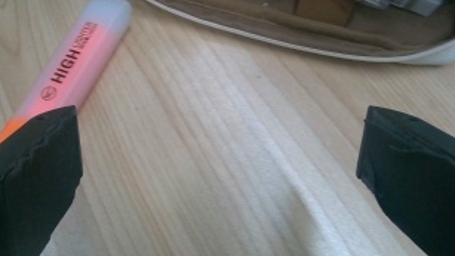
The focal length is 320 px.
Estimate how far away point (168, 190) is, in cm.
13.9
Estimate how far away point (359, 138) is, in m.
0.14
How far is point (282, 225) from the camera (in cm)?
13.0
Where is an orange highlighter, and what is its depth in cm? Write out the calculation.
Pixel: (62, 85)
Edge pixels: (46, 66), (87, 94)
Apparent span = √((87 − 46)² + (94 − 66)²) = 50 px
Actual span ≈ 2.3 cm
Distance = focal length × actual span ÷ apparent span = 320 × 2.3 ÷ 50 = 14.7 cm
